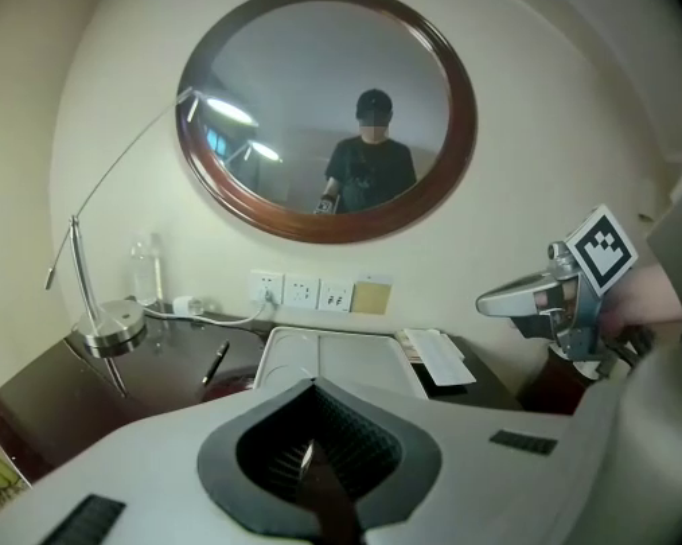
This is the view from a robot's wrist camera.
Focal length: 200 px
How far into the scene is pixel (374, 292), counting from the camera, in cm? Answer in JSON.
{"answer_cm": 57.1}

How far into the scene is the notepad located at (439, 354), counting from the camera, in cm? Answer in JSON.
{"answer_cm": 49.4}

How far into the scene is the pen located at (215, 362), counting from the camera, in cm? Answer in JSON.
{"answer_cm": 34.6}

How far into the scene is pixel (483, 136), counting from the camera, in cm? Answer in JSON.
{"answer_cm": 47.9}

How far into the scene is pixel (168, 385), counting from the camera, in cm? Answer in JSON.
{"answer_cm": 26.1}

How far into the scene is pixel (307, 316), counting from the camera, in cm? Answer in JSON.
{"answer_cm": 56.8}

